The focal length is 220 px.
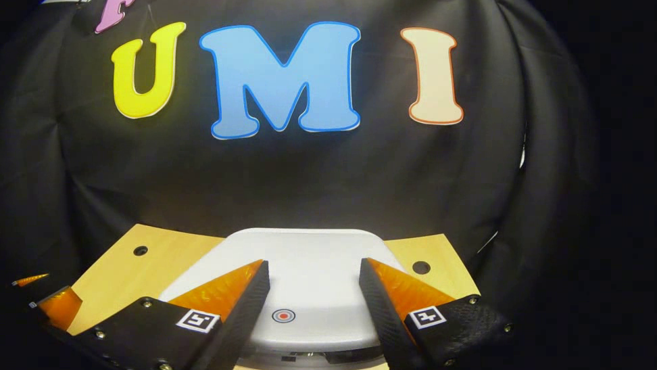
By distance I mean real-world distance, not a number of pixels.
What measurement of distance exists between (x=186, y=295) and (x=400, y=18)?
2.008 ft

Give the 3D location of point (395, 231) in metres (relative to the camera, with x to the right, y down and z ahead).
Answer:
(0.194, 0.155, 0.600)

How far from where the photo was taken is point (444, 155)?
0.51 metres

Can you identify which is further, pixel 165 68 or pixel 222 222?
pixel 222 222

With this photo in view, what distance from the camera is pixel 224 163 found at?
45.5cm

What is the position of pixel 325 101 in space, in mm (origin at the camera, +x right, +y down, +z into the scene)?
(-5, -193, 414)

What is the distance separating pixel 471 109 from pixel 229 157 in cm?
62.4

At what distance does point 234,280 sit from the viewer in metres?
0.11

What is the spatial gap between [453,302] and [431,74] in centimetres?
52.3

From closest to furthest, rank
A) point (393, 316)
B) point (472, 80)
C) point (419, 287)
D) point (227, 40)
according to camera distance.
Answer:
point (393, 316)
point (419, 287)
point (227, 40)
point (472, 80)

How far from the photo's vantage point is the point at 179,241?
0.50 meters

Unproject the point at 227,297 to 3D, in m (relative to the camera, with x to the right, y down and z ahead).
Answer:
(-0.052, 0.069, 0.092)

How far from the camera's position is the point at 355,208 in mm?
549

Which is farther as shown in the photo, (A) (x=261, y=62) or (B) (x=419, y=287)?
(A) (x=261, y=62)

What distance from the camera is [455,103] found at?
44.5cm

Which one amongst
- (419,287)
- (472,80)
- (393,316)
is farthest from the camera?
(472,80)

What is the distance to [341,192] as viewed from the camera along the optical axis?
1.711ft

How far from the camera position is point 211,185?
1.570 feet

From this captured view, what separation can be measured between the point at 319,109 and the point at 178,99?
326 mm

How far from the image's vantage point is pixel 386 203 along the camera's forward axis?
55.4 cm

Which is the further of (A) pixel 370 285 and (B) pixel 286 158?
(B) pixel 286 158

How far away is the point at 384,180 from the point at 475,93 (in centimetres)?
37.4

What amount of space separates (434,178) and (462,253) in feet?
1.32
